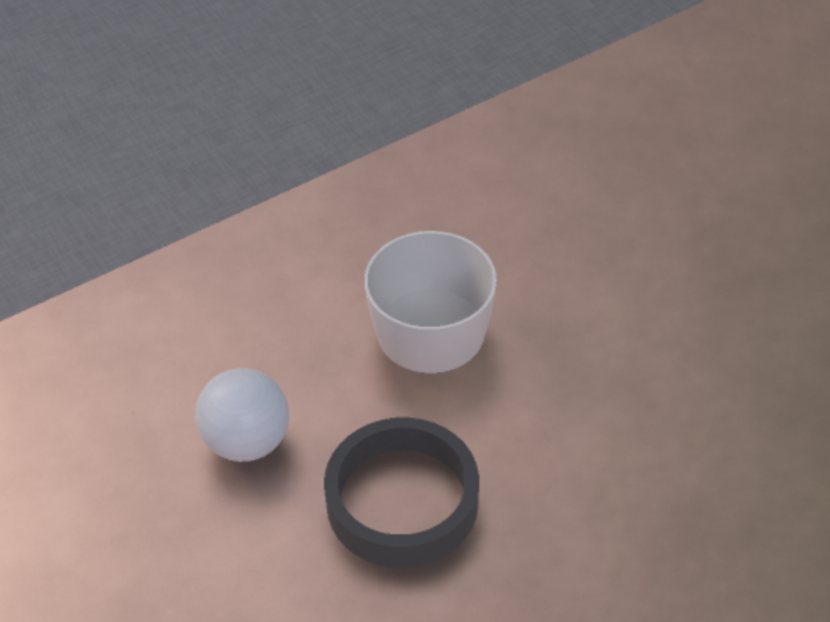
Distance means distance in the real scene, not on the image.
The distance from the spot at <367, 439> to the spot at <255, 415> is 70 millimeters.
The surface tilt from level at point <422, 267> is 82 degrees.
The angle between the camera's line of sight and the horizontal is 49 degrees.
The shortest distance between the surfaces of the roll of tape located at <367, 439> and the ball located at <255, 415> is 33 millimeters.
